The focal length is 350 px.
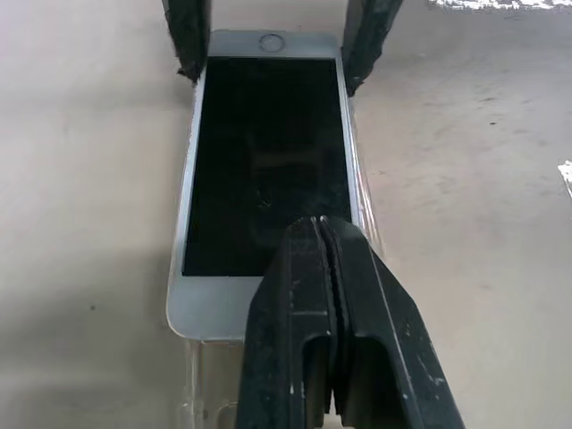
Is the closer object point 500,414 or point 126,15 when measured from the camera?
point 500,414

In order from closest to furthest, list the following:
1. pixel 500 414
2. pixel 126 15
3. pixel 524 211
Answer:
pixel 500 414
pixel 524 211
pixel 126 15

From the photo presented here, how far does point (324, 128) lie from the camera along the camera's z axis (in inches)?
4.70

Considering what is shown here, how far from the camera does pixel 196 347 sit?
0.10 metres

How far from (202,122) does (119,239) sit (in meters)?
0.05

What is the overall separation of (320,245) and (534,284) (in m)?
0.07

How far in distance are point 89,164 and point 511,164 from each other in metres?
0.15

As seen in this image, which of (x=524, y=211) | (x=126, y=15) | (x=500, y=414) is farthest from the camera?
(x=126, y=15)

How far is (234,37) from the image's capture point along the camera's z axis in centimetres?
13.4

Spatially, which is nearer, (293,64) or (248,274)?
(248,274)

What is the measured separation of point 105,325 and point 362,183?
0.294 ft

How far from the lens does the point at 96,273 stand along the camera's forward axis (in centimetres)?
10.5

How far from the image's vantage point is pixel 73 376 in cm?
9.2

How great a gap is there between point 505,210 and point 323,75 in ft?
0.25

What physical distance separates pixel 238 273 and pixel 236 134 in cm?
4.8

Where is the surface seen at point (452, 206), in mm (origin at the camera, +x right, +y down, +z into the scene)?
(54, -3, 114)

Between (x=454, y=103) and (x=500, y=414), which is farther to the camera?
(x=454, y=103)

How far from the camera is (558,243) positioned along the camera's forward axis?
0.11m

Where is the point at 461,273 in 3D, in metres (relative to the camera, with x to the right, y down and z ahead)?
(0.051, 0.018, 0.104)

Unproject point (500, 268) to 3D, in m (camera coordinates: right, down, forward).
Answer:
(0.063, 0.016, 0.104)

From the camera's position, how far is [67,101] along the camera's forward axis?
13.6 cm

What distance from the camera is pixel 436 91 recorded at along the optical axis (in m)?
0.14

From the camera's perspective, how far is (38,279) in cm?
10.5
